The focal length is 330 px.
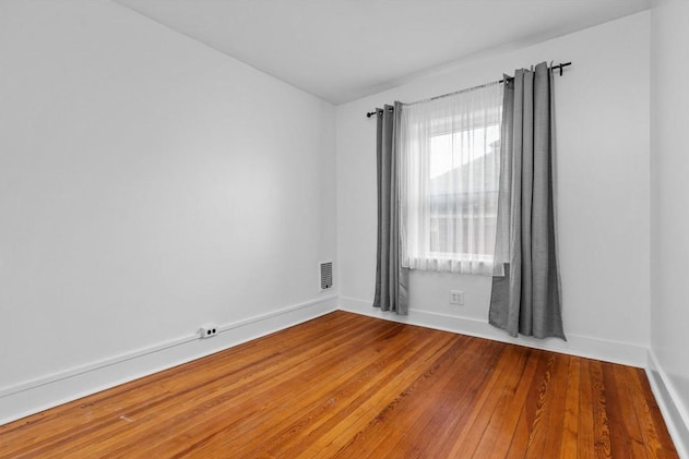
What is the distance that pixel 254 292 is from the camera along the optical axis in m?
3.03

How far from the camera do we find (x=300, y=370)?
2.33 metres

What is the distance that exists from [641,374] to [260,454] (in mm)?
2443

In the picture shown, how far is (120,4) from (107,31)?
215mm

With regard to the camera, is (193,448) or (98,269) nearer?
(193,448)

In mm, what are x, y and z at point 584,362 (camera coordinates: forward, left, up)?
(2389, -1735, -962)

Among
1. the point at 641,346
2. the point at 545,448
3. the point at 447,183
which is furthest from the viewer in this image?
the point at 447,183

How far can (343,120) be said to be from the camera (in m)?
3.94

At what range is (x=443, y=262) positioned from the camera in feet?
10.3

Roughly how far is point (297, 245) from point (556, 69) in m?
2.73

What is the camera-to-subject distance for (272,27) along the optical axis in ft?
8.00

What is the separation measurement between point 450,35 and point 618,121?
53.8 inches

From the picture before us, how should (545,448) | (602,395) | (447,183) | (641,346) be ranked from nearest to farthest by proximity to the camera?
(545,448)
(602,395)
(641,346)
(447,183)

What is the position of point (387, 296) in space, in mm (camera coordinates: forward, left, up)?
(3469, -447, -699)

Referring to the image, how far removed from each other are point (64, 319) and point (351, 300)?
2.61 metres

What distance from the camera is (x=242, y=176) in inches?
116

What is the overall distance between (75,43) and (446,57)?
105 inches

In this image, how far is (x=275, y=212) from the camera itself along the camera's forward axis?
3257 mm

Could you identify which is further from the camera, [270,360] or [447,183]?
[447,183]

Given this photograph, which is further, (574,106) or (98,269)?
(574,106)

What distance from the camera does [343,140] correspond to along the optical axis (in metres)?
3.94

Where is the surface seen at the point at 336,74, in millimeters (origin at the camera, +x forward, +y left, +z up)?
(3208, 74, 1502)

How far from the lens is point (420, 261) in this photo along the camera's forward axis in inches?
130
